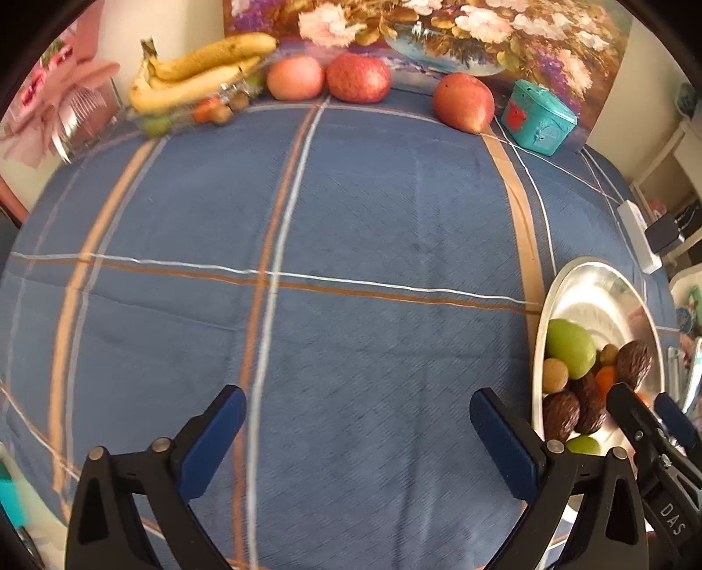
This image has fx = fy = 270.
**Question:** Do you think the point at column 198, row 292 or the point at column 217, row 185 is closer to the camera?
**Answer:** the point at column 198, row 292

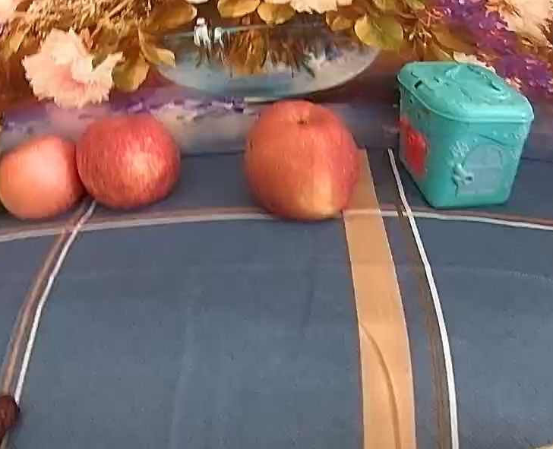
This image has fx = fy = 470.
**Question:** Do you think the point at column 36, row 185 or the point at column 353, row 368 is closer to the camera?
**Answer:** the point at column 353, row 368

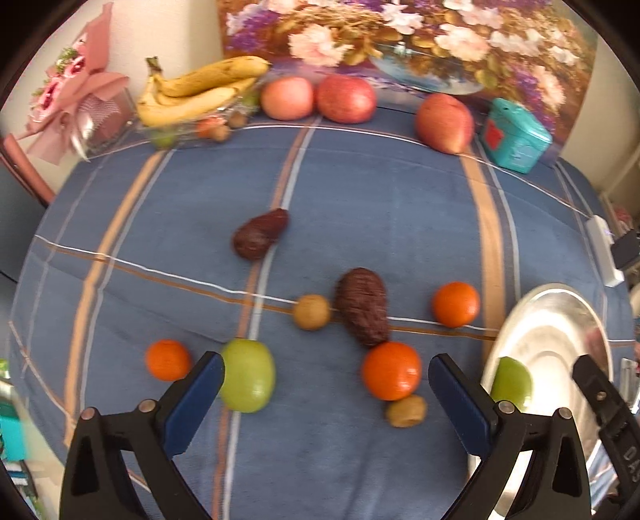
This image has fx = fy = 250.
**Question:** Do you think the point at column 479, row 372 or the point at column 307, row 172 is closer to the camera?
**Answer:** the point at column 479, row 372

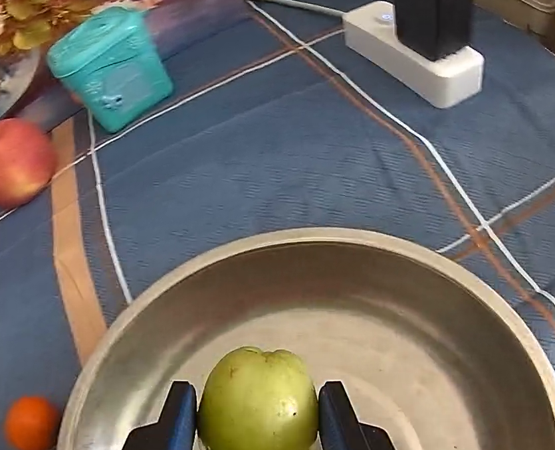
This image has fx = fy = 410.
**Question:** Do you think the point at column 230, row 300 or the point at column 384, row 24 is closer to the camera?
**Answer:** the point at column 230, row 300

